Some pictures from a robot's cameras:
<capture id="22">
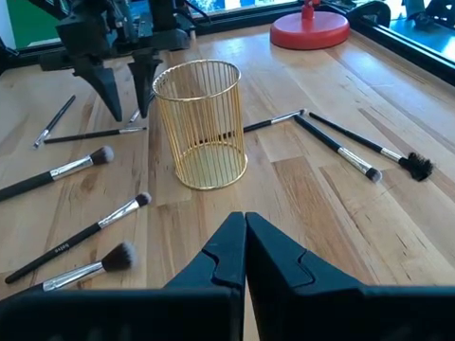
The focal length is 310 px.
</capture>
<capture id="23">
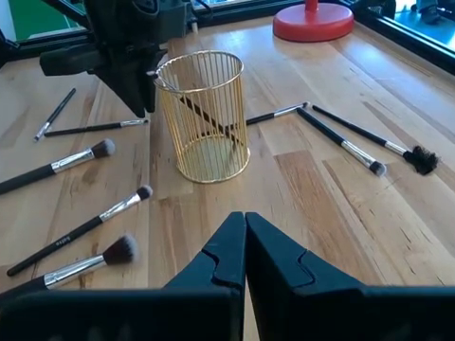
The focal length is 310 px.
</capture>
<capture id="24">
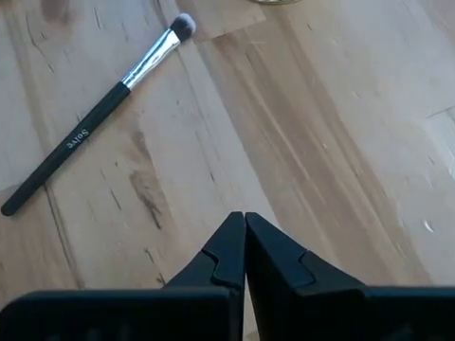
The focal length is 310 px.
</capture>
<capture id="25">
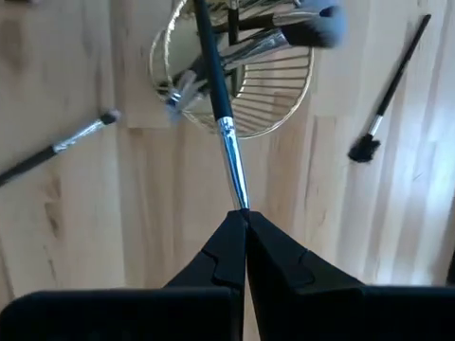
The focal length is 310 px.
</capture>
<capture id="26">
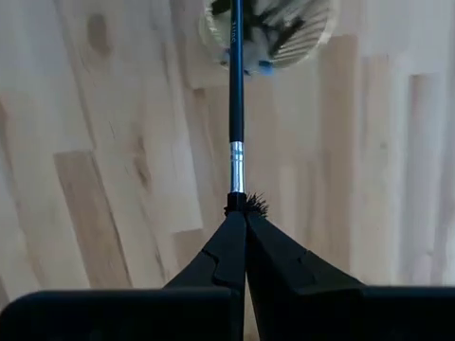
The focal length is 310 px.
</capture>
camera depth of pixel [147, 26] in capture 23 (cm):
31.2
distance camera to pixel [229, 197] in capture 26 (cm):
12.0
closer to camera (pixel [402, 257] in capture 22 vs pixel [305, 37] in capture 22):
pixel [402, 257] in capture 22
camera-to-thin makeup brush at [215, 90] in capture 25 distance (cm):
12.5
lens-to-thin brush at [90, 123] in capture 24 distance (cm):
15.2
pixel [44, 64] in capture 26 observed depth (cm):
27.0
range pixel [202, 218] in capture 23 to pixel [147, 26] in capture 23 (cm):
20.1
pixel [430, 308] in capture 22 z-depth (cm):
3.6
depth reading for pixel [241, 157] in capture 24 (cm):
15.3
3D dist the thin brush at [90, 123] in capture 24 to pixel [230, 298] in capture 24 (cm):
14.0
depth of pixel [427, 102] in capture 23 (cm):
38.0
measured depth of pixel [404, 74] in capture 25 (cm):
31.1
